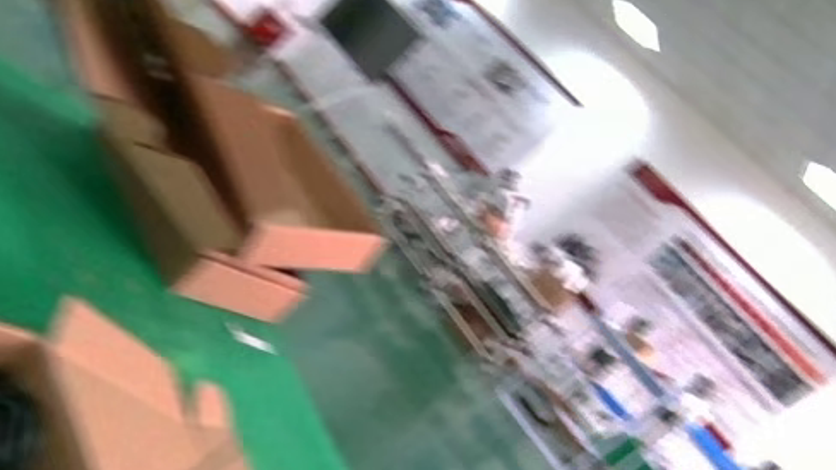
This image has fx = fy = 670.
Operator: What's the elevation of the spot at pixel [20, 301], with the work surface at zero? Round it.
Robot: roughly 0 cm
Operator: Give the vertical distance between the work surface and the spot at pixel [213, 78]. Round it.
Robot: roughly 19 cm
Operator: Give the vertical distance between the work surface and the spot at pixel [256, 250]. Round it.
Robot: roughly 8 cm
